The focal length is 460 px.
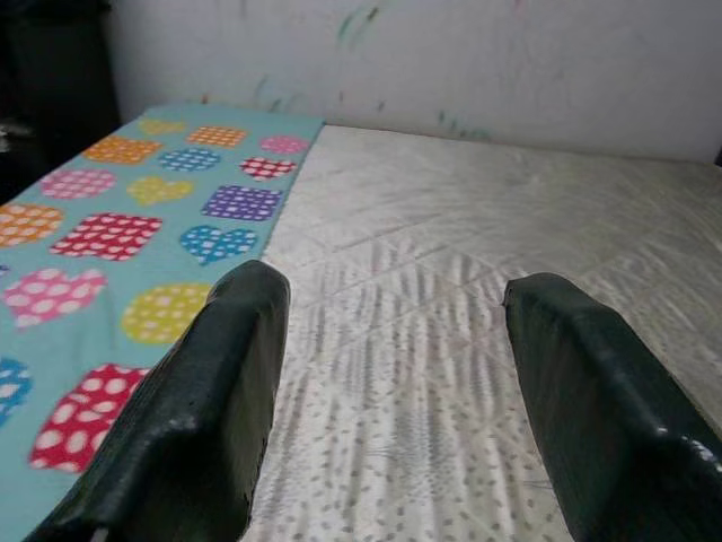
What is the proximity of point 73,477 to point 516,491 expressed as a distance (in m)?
0.41

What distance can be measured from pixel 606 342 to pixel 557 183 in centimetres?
121.0

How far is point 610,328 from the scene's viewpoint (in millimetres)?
72

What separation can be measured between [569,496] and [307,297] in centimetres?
61.1

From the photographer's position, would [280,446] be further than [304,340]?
No

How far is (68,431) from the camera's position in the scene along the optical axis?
45.6 cm

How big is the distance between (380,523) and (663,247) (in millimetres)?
824

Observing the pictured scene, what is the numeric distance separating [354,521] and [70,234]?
25.65 inches

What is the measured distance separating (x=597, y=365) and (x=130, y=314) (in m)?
0.64

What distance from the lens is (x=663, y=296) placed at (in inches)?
30.43

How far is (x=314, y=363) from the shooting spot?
1.863ft

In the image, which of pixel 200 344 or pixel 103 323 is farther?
pixel 103 323

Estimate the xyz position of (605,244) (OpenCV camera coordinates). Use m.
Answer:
(0.483, -0.045, 0.908)

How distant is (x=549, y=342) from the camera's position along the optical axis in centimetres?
8.1

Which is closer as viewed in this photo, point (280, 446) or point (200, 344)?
point (200, 344)

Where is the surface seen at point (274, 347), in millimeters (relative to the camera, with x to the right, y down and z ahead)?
(-16, 15, 84)

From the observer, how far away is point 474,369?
1.913ft

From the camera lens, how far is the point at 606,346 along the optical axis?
2.70 inches

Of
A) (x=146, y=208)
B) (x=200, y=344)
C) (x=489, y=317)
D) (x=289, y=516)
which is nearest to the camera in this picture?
(x=200, y=344)

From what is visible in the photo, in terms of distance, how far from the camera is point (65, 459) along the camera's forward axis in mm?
434

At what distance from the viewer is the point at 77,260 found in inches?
27.66

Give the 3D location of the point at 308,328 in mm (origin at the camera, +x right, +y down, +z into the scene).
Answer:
(-70, 82, 621)

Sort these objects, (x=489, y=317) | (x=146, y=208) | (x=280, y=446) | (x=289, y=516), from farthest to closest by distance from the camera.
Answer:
(x=146, y=208) → (x=489, y=317) → (x=280, y=446) → (x=289, y=516)
